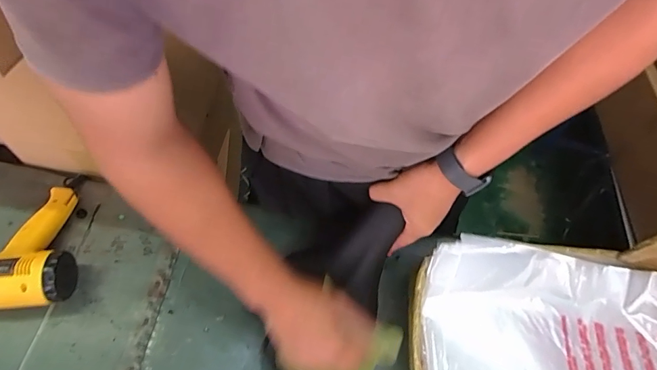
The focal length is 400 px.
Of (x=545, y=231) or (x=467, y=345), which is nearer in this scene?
(x=467, y=345)

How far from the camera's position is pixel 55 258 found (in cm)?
54.1

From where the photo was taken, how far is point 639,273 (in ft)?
1.928

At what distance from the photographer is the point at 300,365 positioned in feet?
1.626

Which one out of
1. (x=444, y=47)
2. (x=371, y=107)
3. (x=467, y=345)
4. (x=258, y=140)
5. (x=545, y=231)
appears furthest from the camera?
(x=545, y=231)

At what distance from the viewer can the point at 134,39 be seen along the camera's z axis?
0.230 meters

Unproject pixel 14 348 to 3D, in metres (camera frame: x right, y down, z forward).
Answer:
(-0.448, 0.232, 0.541)

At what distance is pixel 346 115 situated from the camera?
1.036 ft

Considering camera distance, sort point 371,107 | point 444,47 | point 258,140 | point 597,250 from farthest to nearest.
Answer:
point 597,250, point 258,140, point 371,107, point 444,47

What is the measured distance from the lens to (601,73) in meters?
0.386

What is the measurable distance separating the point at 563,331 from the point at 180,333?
515mm

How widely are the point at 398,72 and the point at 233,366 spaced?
0.454m

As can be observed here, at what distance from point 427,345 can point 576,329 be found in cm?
20.5

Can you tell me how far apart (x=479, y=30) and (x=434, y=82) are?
0.196ft

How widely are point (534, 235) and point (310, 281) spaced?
50.23 inches

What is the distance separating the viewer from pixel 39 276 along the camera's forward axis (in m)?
0.519

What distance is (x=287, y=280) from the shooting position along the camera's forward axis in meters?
0.473

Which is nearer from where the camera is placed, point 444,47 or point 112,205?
point 444,47

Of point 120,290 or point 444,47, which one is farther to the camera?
point 120,290

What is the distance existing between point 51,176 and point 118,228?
0.662 feet

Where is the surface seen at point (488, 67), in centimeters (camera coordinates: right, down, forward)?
(12.2, -9.2, 31.9)

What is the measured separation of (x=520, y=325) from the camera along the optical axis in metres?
0.570

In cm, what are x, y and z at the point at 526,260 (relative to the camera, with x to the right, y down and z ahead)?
(26.0, 9.8, 57.4)
